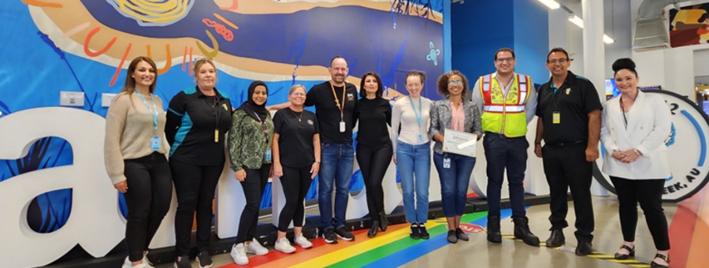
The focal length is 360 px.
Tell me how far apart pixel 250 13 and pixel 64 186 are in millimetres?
2729

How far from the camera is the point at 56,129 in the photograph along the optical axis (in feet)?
8.63

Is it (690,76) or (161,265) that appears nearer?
(161,265)

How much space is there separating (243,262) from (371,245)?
3.73 feet

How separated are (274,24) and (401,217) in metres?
2.89

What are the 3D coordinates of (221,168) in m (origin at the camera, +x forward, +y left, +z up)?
(2.78, 1.02, -0.26)

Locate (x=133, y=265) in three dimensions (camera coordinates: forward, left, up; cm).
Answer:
(247, 151, -89)

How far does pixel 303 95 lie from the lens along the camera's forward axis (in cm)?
307

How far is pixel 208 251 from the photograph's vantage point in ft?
9.52

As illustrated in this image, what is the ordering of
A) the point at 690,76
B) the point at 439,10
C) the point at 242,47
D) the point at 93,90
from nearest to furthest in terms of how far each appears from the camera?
the point at 93,90, the point at 242,47, the point at 439,10, the point at 690,76

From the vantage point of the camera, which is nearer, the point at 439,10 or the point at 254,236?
the point at 254,236

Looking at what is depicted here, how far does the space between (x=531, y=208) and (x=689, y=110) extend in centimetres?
232

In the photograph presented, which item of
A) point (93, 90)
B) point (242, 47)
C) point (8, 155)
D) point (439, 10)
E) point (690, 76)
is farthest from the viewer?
point (690, 76)

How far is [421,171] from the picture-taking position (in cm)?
331

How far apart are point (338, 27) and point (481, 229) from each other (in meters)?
3.41

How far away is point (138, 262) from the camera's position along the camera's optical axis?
2473mm

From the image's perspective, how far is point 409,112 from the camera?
10.8 ft

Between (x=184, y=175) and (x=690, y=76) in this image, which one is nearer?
(x=184, y=175)

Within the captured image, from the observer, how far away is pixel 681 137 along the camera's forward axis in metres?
4.78

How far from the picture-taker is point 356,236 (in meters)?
3.60

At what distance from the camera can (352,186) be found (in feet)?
18.6

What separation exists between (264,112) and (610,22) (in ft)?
43.9

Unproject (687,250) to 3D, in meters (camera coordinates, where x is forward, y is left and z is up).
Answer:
(3.13, -2.88, -1.01)
